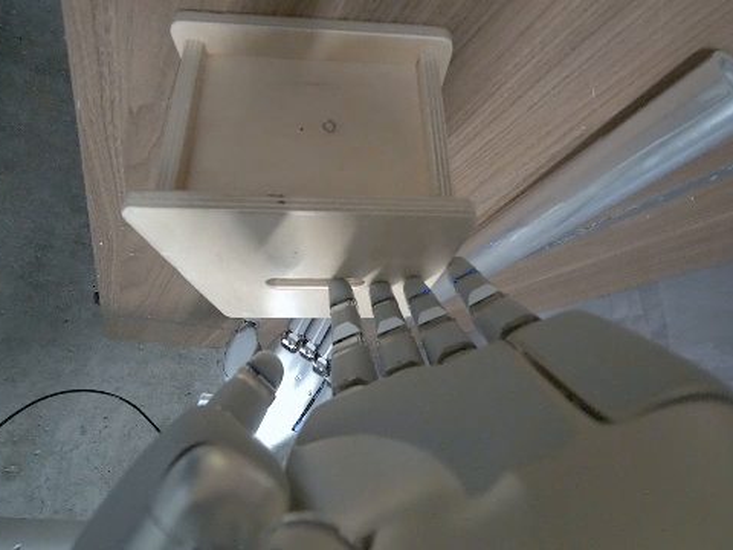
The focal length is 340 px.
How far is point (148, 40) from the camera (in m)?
0.190
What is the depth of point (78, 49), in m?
0.195
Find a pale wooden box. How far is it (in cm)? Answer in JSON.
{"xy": [307, 153], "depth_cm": 15.6}
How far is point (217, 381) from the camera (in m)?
0.910
